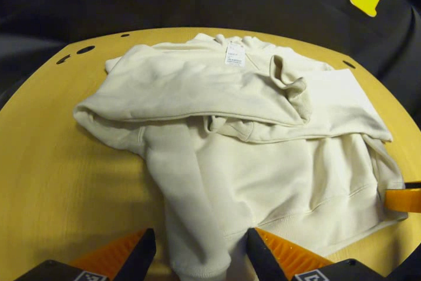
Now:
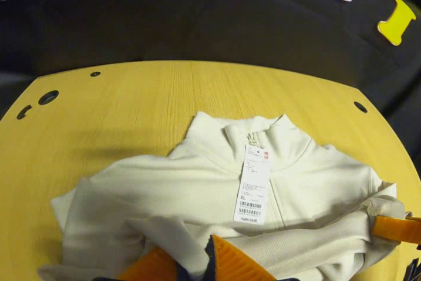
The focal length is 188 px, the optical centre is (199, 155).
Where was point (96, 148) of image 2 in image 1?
hidden
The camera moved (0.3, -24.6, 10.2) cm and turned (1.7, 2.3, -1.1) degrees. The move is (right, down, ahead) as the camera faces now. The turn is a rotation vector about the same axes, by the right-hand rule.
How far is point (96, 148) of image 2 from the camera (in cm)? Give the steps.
Same point in image 1: hidden, so can't triangulate
Estimated depth ≈ 24.6 cm
